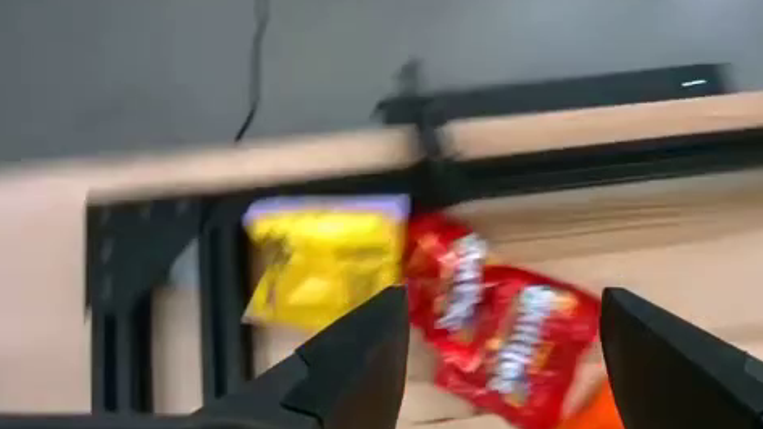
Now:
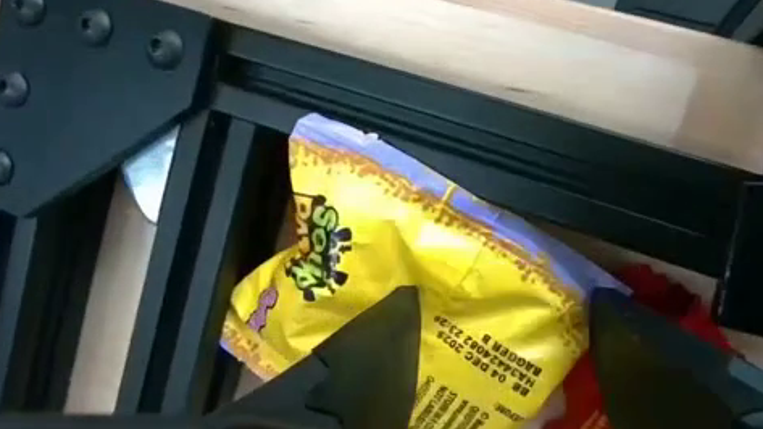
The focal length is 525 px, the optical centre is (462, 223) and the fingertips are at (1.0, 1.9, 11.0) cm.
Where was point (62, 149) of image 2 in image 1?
[137, 271]
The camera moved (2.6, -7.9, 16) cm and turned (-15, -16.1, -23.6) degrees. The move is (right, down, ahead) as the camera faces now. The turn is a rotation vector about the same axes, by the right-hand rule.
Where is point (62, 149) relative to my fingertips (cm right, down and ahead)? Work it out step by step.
Match in image 1: (137, 271)
Lens distortion: small
With the camera's turn undone = (137, 271) rotated by (15, 16.1, 23.6) degrees = (338, 42)
Parallax in x = 338 - 62 = 276 px
Pixels from centre = 338 - 462 = -124 px
Depth = (focal length * move right - pixels from centre * move ahead) / parallax = (525 * 2.6 - (-124) * 16) / 276 = (1365 - (-1984)) / 276 = 3349 / 276 = 12.1 cm
Right of the camera: about -9.4 cm
Down from the camera: about -1.7 cm
From the fingertips = (right, down, depth) - fingertips = (-9.4, -1.7, 12.1) - (1.0, 1.9, 11.0) = (-10.4, -3.6, 1.1) cm
If I closed now, would that point be between the fingertips? no
